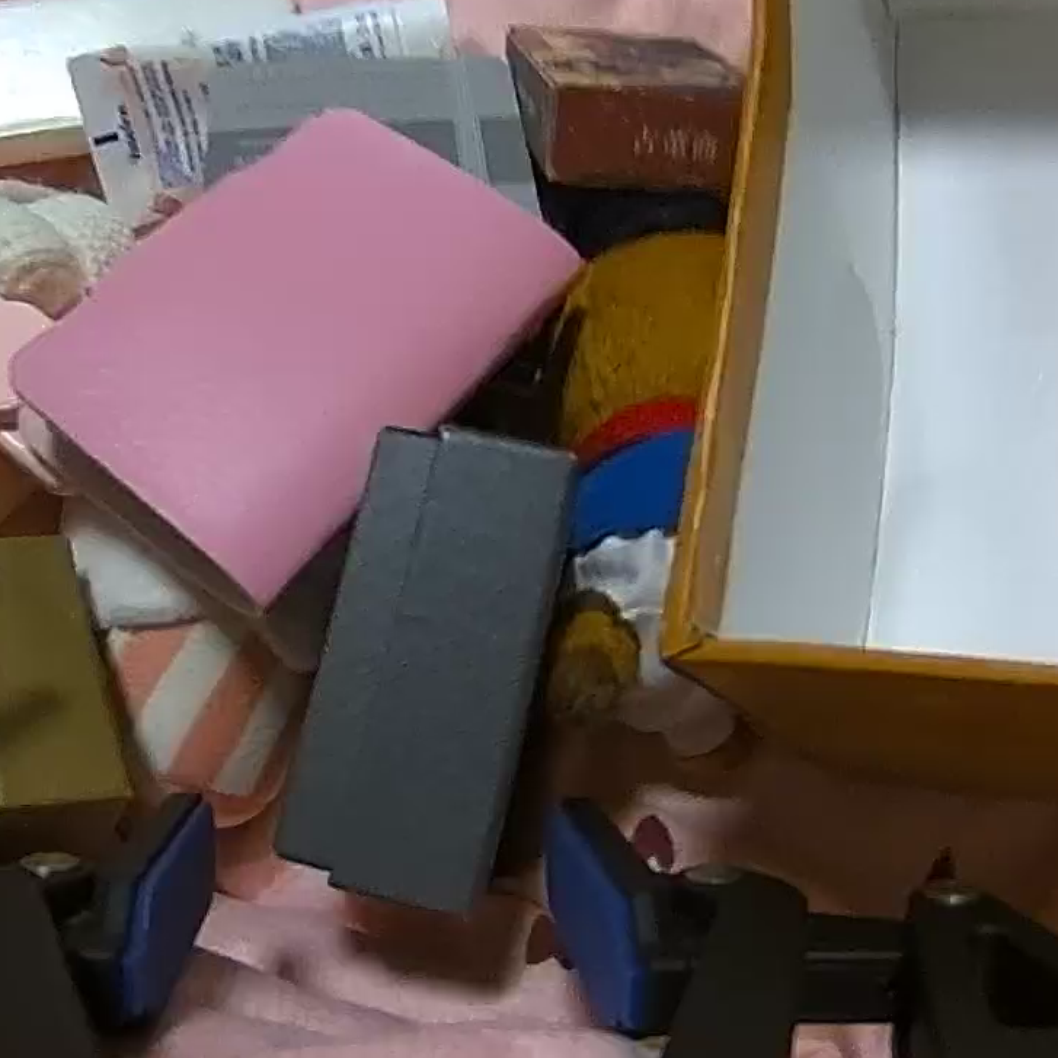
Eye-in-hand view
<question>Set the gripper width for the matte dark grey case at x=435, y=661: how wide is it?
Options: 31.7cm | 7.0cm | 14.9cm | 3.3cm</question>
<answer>3.3cm</answer>
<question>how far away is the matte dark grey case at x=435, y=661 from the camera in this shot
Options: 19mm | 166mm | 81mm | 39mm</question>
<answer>166mm</answer>
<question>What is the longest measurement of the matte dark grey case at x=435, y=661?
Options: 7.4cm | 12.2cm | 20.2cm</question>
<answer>7.4cm</answer>
